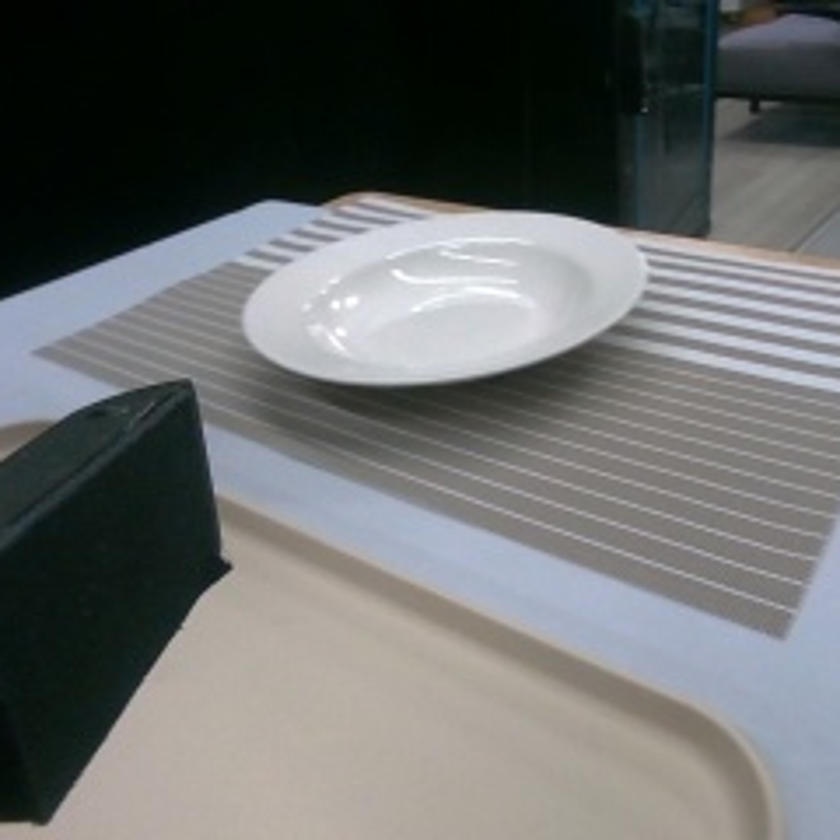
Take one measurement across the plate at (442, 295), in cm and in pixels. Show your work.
Physical size ≈ 20.9 cm
Edge pixels: (245, 339), (646, 259)
Apparent size = √((646 − 245)² + (339 − 259)²) = 409 px
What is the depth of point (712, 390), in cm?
36.3
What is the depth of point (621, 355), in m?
0.40
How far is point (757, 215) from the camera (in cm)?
249.3
